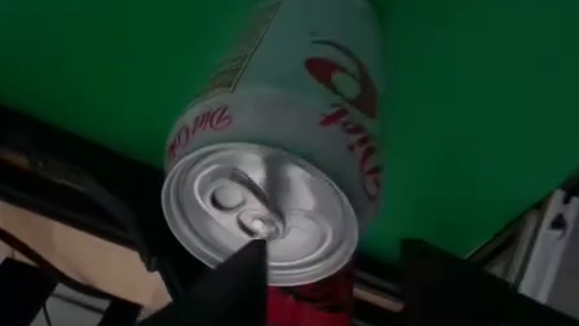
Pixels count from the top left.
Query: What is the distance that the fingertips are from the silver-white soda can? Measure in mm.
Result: 32 mm
